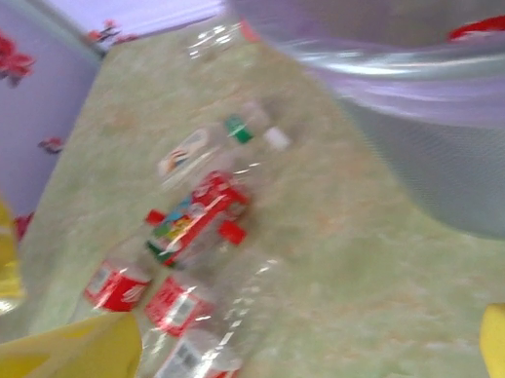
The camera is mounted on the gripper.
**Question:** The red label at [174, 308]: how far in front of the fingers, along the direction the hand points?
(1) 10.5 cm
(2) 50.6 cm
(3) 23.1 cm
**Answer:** 3

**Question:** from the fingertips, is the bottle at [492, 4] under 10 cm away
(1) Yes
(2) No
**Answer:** 2

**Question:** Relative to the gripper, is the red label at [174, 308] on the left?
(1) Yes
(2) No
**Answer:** 1

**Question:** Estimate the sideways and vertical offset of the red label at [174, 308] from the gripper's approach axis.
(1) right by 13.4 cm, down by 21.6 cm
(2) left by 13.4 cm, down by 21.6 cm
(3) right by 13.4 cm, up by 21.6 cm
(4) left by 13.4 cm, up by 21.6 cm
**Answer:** 2

